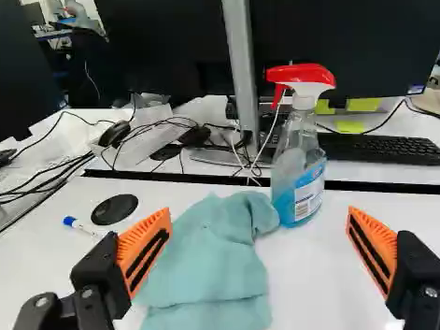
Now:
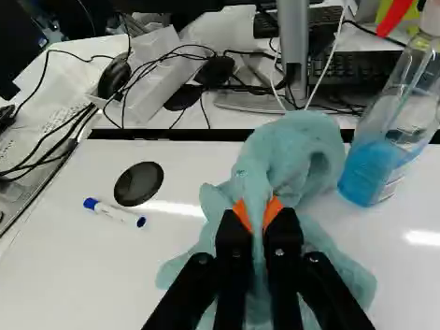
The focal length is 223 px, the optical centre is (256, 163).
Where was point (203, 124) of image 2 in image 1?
[178, 170]
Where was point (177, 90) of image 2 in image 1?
[163, 146]
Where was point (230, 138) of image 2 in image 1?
[196, 181]
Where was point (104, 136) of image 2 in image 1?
[94, 174]
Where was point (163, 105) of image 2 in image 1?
[150, 155]
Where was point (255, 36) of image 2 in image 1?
[227, 117]
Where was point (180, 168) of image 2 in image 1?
[153, 199]
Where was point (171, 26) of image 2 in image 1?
[168, 104]
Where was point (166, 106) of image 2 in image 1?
[152, 156]
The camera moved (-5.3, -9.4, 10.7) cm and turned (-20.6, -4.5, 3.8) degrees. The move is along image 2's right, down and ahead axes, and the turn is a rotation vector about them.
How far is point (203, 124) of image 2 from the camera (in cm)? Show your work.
Same point in image 1: (178, 170)
Lens distortion: small
With the camera's turn undone = (178, 170) rotated by (20.6, 4.5, -3.8) degrees = (192, 93)
Disparity in y = 93 - 124 = -31 px
Pixels from centre = 93 - 163 = -70 px
Depth = (focal length * move down - pixels from centre * move ahead) / disparity = (223 * (-9.4) - (-70) * 10.7) / (-31) = (-2096.2 - (-749)) / (-31) = -1347.2 / (-31) = 43.5 cm
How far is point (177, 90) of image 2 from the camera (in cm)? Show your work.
Same point in image 1: (163, 146)
Lens distortion: small
With the camera's turn undone = (163, 146) rotated by (20.6, 4.5, -3.8) degrees = (172, 68)
Disparity in y = 68 - 90 = -22 px
Pixels from centre = 68 - 163 = -95 px
Depth = (focal length * move down - pixels from centre * move ahead) / disparity = (223 * (-9.4) - (-95) * 10.7) / (-22) = (-2096.2 - (-1016.5)) / (-22) = -1079.7 / (-22) = 49.1 cm
